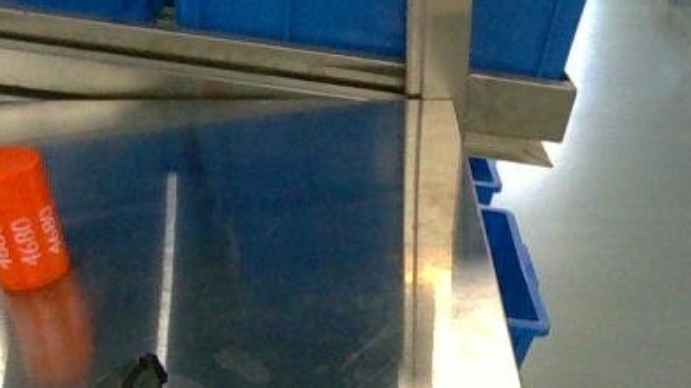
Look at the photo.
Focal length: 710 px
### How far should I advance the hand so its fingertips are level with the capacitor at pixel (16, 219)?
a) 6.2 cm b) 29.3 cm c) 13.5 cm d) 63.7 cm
b)

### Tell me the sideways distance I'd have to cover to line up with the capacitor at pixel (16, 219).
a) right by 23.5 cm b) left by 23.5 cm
b)

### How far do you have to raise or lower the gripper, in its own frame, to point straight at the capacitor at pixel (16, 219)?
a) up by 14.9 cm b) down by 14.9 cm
b)

